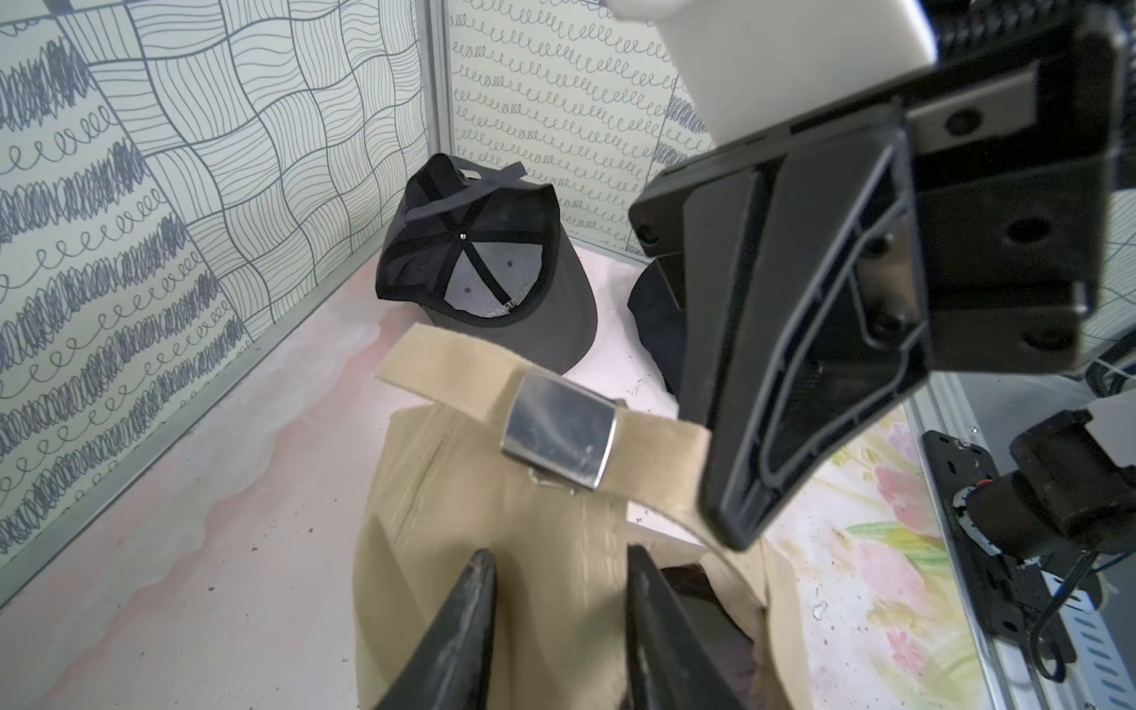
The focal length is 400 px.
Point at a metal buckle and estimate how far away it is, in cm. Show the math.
Pixel: (558, 435)
Opposite edges: (512, 407), (610, 450)
Apparent size = sqrt((610 - 512)^2 + (450 - 407)^2) = 107 px
True size: about 2.2 cm
Depth = focal length * true size / apparent size = 400 * 2.2 / 107 = 8.2 cm
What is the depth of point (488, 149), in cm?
65.9
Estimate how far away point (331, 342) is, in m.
0.433
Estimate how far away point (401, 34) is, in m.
0.516
